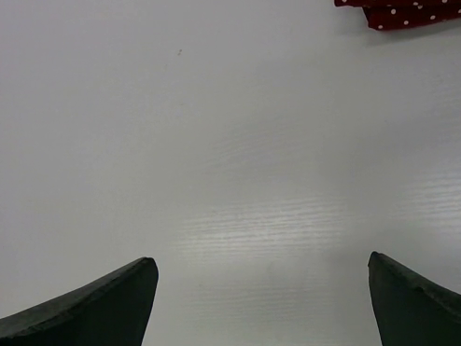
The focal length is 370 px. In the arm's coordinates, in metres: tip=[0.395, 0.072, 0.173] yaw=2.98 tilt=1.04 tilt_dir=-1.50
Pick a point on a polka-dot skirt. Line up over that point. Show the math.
Polka-dot skirt: at (431, 6)
Going straight down, the gripper lands at: (335, 262)
Error right in the image: about 0.076 m
Error up in the image: about 0.166 m
Image right, in the arm's axes = (cos(yaw), sin(yaw)) = (cos(2.98), sin(2.98)) = (-0.987, 0.161)
Image up, in the arm's axes = (-sin(yaw), cos(yaw)) = (-0.161, -0.987)
Move = error right * image right + error up * image up = 0.076 * (-0.987, 0.161) + 0.166 * (-0.161, -0.987) = (-0.102, -0.152) m
Target = tip + move = (0.395, 0.072) + (-0.102, -0.152) = (0.293, -0.080) m
Distance to move = sqrt((-0.102)^2 + (-0.152)^2) = 0.183 m
Lined up to begin with (within 0.02 m)? 0.183 >= 0.02, so no
